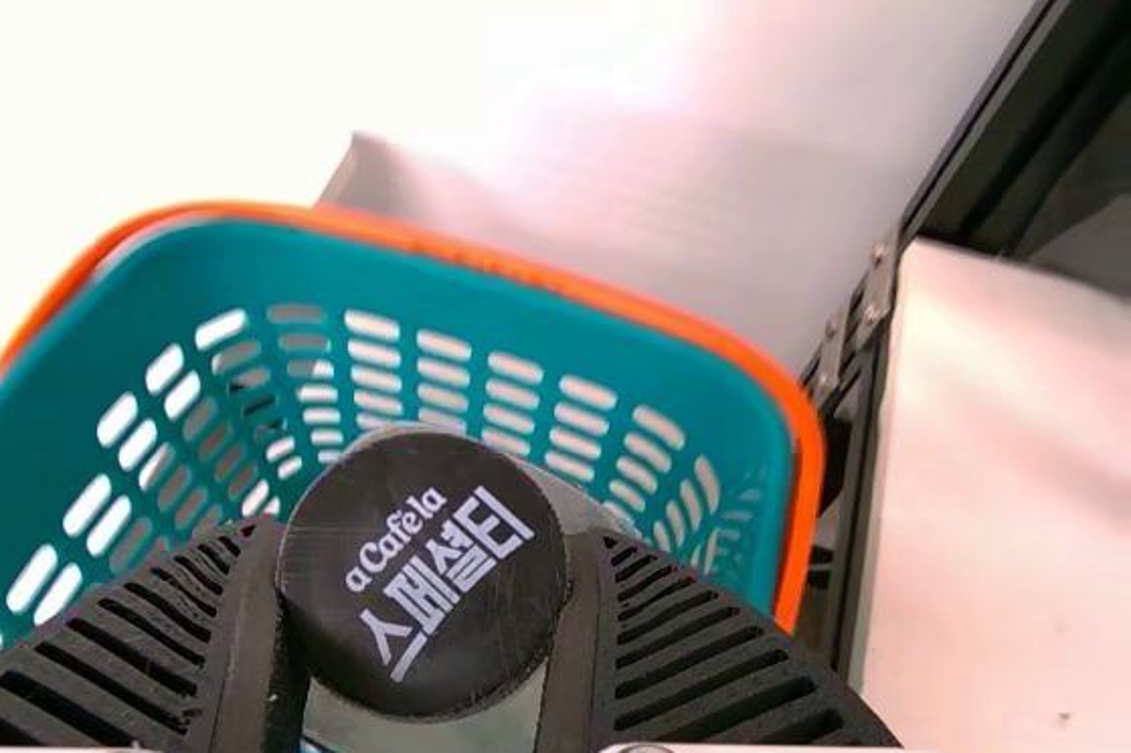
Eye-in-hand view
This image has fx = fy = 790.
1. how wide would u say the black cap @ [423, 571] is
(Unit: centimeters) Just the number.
3.8
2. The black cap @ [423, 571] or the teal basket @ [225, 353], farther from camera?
teal basket
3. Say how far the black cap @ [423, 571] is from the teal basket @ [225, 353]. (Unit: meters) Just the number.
0.283
